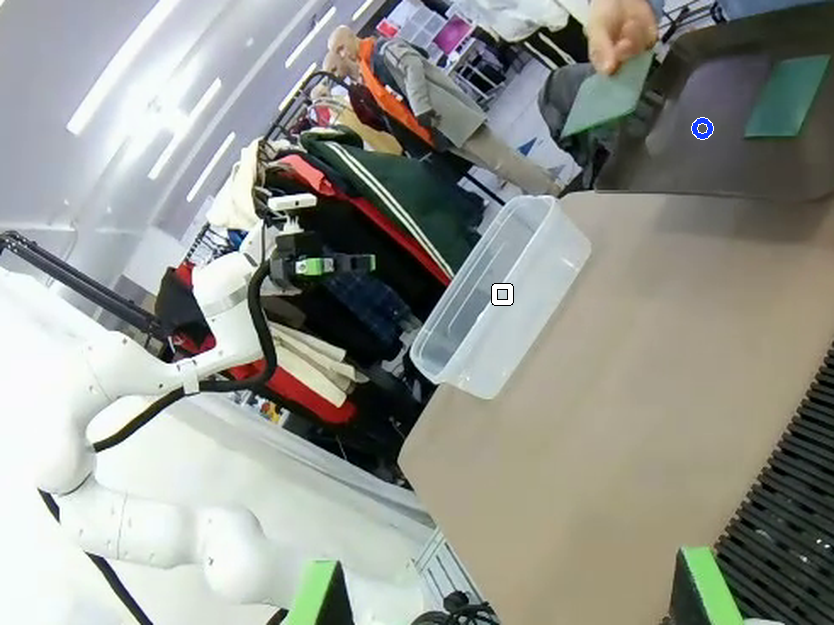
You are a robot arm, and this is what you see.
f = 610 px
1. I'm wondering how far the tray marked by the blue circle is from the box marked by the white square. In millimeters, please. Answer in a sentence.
The estimated distance from the tray marked by the blue circle to the box marked by the white square is 354 mm.
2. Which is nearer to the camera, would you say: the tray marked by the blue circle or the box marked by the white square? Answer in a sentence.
Of the tray marked by the blue circle and the box marked by the white square, nearest the camera position is the tray.
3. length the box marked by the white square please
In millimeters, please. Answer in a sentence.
The span of the box marked by the white square along its longest direction is 297 mm.
